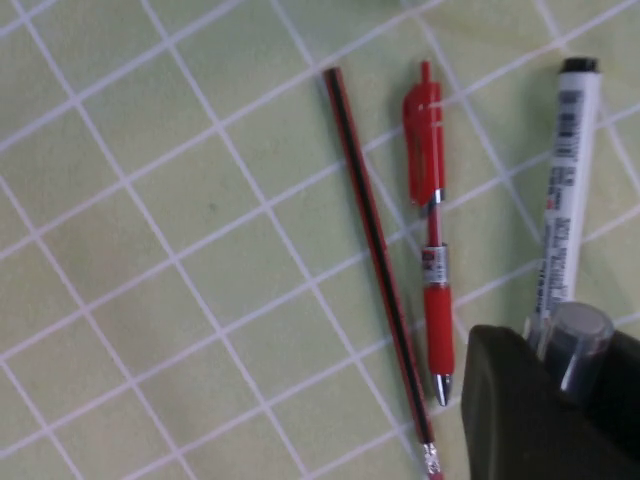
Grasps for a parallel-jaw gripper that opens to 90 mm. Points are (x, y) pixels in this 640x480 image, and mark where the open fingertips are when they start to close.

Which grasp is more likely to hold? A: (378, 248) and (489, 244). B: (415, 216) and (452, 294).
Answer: A

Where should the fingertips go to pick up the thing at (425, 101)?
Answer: [[393, 243], [472, 237]]

